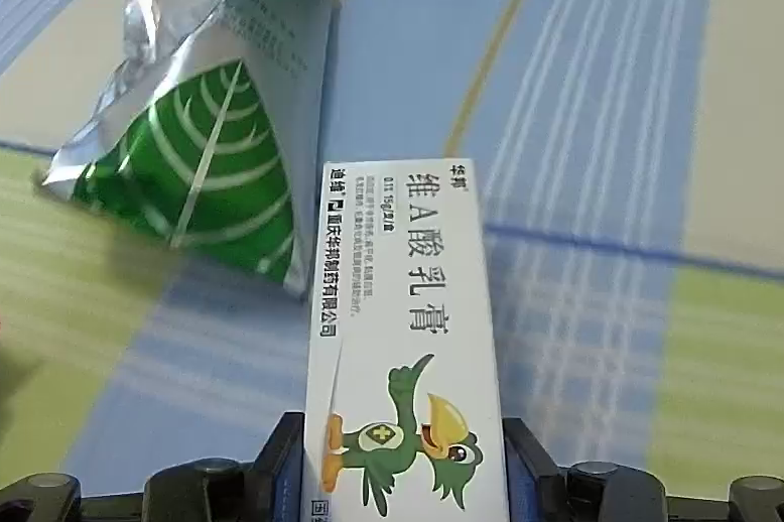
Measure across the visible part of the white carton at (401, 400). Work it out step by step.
Physical size ≈ 3.4 cm
Edges: (306, 402), (498, 399)
Size in pixels = √((498 - 306)² + (402 - 399)²) = 192 px
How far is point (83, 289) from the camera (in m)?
0.22
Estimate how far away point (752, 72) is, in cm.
24.7
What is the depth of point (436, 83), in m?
0.26
